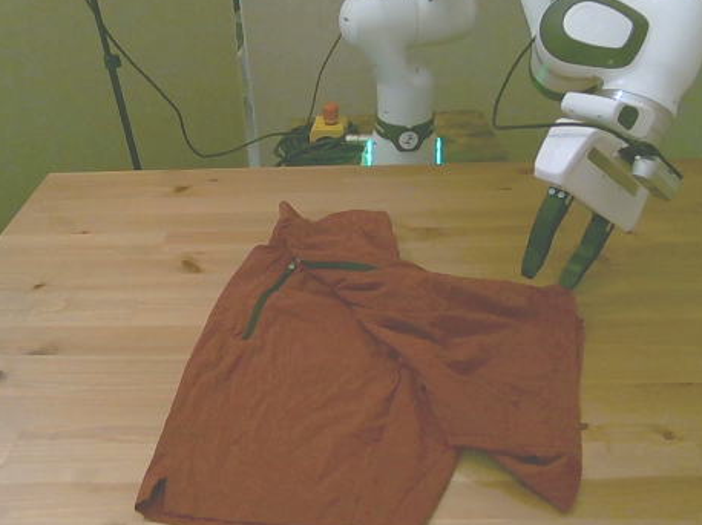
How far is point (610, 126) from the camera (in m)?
0.611
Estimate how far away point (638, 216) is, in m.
0.718
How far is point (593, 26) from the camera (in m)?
0.638
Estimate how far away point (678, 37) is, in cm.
62.4
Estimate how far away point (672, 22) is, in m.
0.628
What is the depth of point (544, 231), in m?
0.646
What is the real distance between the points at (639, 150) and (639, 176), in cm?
5.3
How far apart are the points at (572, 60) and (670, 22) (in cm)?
10.1
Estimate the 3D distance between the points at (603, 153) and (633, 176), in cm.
8.1
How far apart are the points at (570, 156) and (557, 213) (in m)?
0.067
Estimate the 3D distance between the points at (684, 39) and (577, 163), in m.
0.176
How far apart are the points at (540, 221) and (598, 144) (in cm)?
9.9
